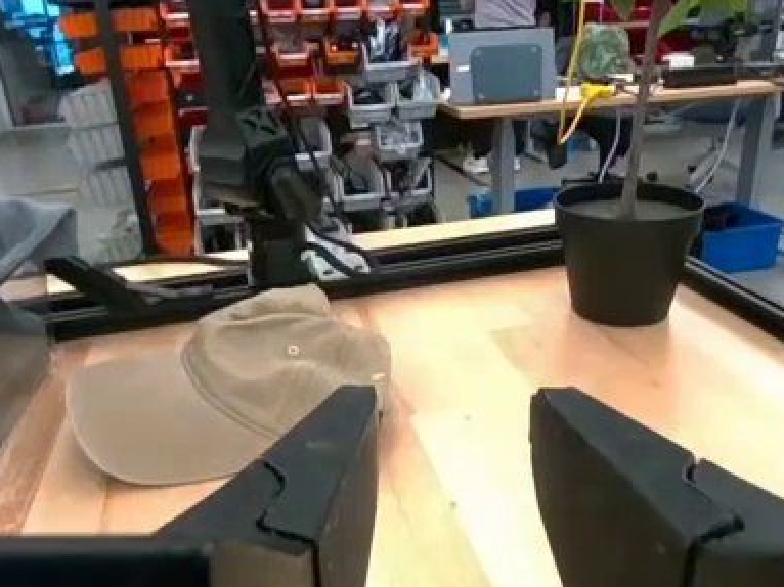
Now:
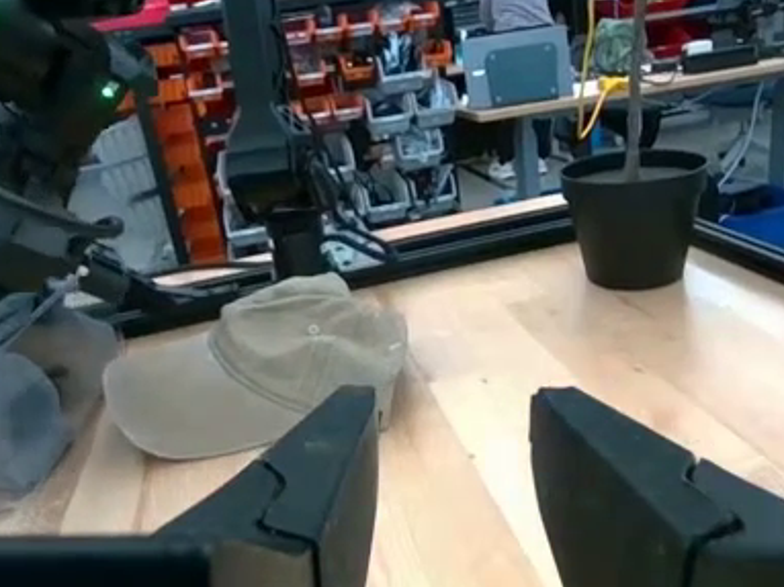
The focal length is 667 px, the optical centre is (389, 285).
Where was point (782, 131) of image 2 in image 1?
[753, 153]
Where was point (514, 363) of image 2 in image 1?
[498, 399]
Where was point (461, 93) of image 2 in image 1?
[444, 86]
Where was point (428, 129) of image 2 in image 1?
[409, 122]
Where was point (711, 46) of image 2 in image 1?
[692, 61]
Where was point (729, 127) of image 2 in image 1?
[700, 141]
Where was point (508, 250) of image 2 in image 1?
[492, 270]
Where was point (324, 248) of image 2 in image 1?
[304, 255]
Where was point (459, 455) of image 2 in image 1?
[440, 501]
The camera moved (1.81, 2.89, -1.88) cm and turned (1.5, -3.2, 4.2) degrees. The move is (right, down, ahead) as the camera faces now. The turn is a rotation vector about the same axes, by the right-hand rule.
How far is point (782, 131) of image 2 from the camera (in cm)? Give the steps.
Same point in image 1: (753, 153)
Lens distortion: small
With the camera's turn undone = (753, 153) rotated by (-1.5, 3.2, -4.2) degrees = (790, 139)
Shift in x = 790 - 782 = 8 px, too small to triangulate
Estimated depth ≈ 263.5 cm
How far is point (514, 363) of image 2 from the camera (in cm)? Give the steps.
Same point in image 1: (498, 399)
Lens distortion: small
With the camera's turn undone = (498, 399) rotated by (-1.5, 3.2, -4.2) degrees = (546, 409)
Shift in y = 409 - 363 = 46 px
Pixels from centre = 409 - 285 = 124 px
Depth = (focal length * move down - pixels from centre * move ahead) / shift = (667 * 2.89 - 124 * (-1.88)) / 46 = (1927.63 - (-233.12)) / 46 = 2160.75 / 46 = 47.0 cm
